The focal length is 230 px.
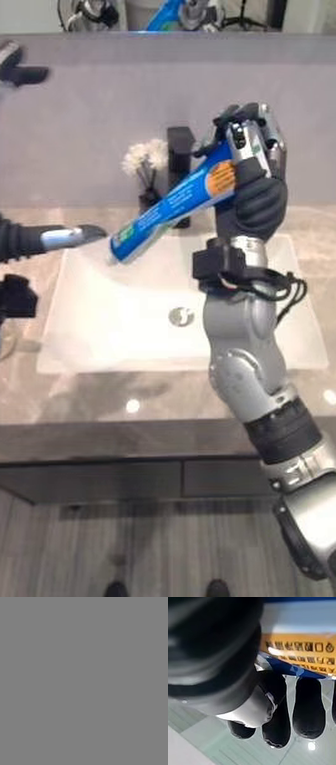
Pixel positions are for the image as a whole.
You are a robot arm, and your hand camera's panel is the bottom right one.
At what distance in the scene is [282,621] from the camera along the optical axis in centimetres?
8.1

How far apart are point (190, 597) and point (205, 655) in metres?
0.014

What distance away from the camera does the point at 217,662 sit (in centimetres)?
6.9

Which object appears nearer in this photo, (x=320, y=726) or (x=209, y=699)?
(x=209, y=699)

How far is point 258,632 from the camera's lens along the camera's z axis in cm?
8.3

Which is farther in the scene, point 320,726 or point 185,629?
point 320,726

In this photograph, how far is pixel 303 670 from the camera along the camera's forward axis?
9.5 cm

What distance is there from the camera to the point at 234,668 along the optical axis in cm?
7.5

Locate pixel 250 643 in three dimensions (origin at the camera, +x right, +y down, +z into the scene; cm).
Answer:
(0.0, -1.2, 8.0)

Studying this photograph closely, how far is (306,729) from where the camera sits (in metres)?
0.131

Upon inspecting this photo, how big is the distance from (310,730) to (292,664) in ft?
0.185

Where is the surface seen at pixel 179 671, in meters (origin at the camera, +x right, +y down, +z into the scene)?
(-0.019, -0.002, 0.068)

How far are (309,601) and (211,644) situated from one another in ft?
0.107

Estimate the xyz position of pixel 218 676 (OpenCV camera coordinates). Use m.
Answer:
(-0.010, -0.001, 0.072)

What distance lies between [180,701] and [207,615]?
3.4cm

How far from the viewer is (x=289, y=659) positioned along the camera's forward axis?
0.287ft

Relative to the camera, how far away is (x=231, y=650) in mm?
72

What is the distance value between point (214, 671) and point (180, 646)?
12mm

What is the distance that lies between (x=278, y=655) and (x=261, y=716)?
31 millimetres

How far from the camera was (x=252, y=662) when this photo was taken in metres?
0.083
